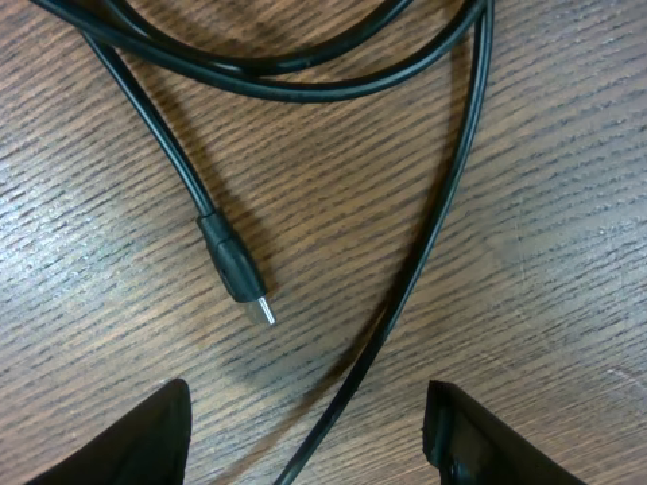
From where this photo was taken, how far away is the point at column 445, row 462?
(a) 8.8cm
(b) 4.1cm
a
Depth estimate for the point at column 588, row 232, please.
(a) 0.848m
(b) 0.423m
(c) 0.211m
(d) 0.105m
d
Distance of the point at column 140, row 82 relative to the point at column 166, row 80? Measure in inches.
0.2in.
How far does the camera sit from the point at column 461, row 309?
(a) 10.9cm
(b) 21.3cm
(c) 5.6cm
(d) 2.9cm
a
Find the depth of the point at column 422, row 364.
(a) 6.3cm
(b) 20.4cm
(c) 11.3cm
c
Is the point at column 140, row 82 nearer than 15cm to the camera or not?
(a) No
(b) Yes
b
